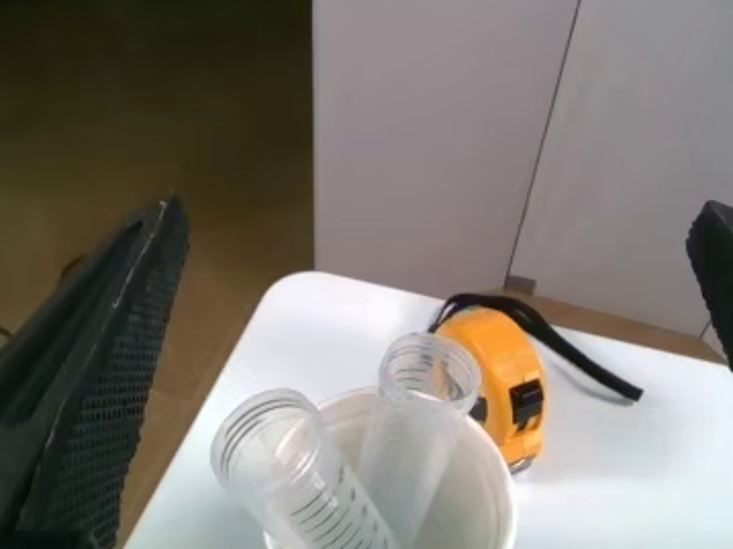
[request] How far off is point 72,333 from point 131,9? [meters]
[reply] 2.494 m.
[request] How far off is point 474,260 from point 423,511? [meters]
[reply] 1.055 m.
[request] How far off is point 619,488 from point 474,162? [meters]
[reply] 0.828 m.
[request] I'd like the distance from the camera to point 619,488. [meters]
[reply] 0.308 m.
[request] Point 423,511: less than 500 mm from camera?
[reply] Yes.
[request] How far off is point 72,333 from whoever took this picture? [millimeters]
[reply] 86 mm.
